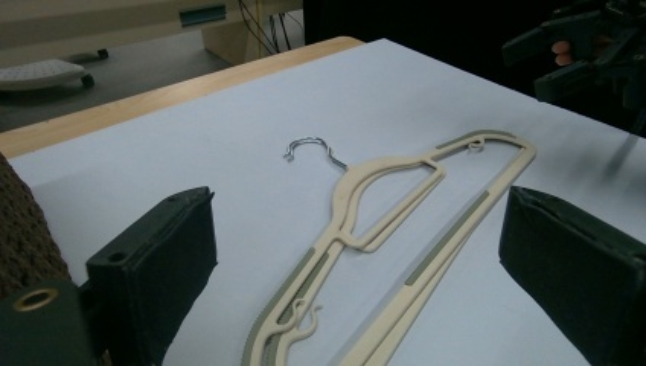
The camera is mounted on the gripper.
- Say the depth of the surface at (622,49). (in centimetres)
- 27.2 centimetres
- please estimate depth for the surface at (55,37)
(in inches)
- 44.1 inches
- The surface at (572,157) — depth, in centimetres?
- 40.2 centimetres
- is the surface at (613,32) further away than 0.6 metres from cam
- No
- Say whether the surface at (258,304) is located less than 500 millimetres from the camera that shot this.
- Yes
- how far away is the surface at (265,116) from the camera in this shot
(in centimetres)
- 42.6 centimetres
